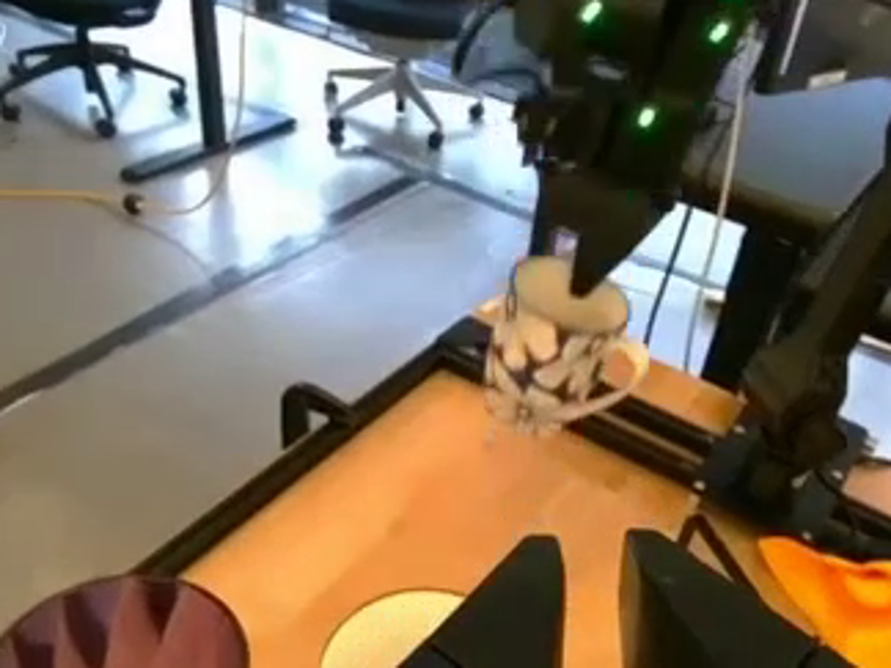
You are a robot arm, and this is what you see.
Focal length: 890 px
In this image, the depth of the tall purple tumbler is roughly 0.342 m.
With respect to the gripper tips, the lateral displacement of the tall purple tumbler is 0.159 m to the left.
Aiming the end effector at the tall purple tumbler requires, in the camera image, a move down.
